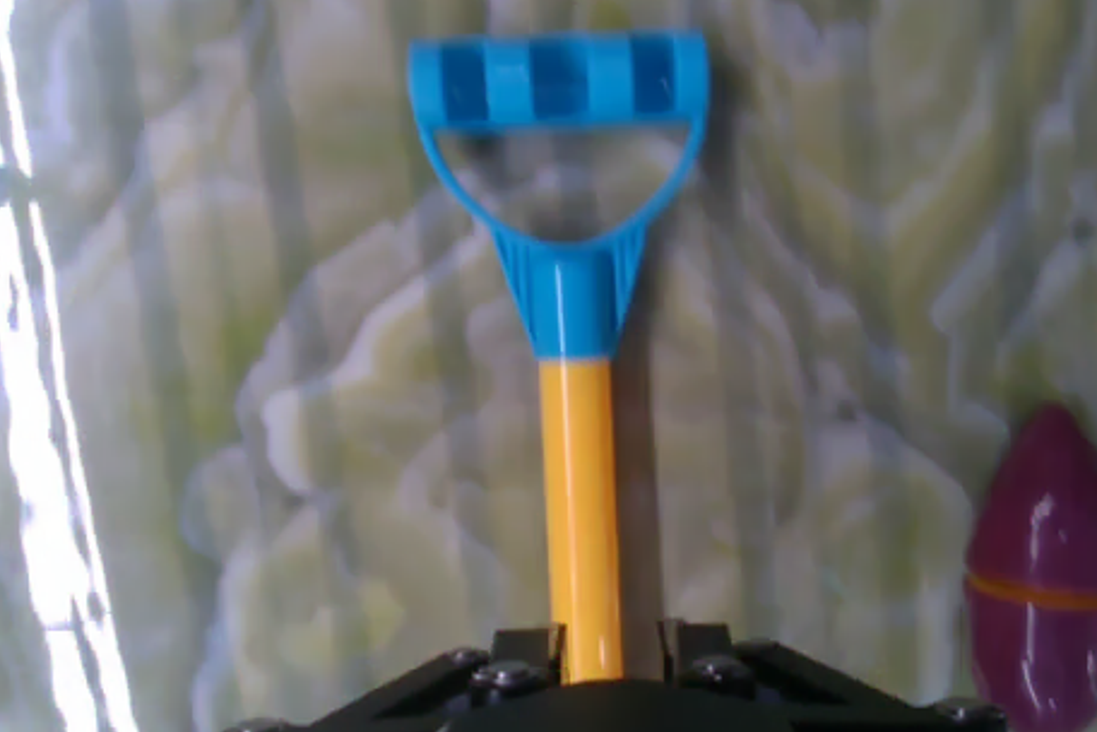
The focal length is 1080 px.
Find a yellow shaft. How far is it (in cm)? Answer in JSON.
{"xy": [573, 379], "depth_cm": 28.7}
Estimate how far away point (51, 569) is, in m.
0.316
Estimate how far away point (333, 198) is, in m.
0.301
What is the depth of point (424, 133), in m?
0.279
